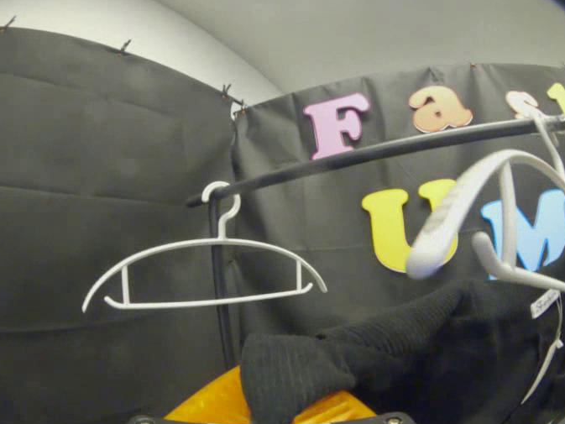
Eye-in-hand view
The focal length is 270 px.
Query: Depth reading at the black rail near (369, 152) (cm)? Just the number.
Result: 27.1
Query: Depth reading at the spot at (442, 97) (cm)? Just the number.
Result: 86.1
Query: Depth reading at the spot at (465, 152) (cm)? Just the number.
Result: 78.6
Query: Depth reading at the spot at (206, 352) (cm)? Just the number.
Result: 79.4
